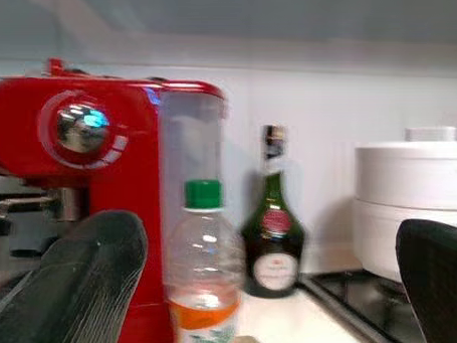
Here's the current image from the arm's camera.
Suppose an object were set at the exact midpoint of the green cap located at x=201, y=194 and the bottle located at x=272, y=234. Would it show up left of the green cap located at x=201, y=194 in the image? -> No
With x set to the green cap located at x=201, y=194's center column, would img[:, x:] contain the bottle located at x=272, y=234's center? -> Yes
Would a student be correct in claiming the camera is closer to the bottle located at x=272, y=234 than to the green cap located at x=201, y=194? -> No
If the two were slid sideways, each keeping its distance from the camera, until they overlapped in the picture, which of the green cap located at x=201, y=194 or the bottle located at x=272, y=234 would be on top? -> The green cap
